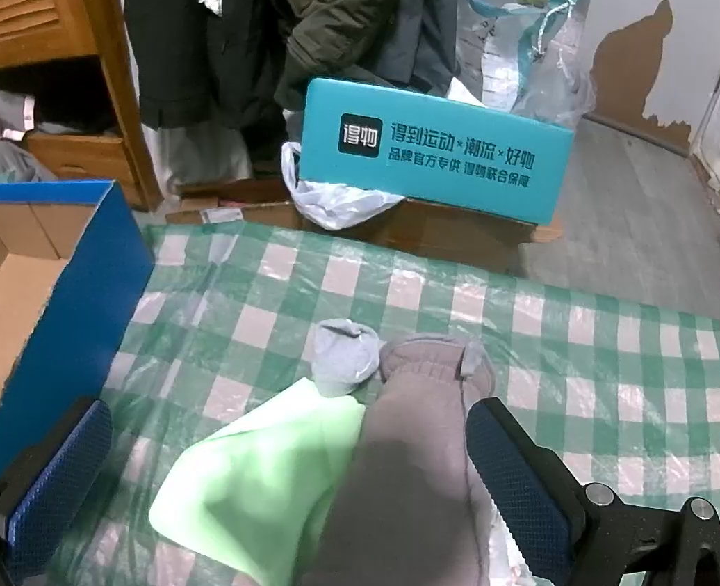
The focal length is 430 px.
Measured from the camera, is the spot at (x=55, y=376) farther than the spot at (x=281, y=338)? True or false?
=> false
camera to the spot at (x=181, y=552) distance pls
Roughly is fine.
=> From the look of it, the spot at (x=181, y=552) is 237 millimetres from the camera.
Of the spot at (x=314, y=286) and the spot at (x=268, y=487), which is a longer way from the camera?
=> Of the spot at (x=314, y=286) and the spot at (x=268, y=487), the one sitting further away is the spot at (x=314, y=286).
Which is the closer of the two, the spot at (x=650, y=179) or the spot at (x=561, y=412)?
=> Of the spot at (x=561, y=412) and the spot at (x=650, y=179), the one nearer the lens is the spot at (x=561, y=412).
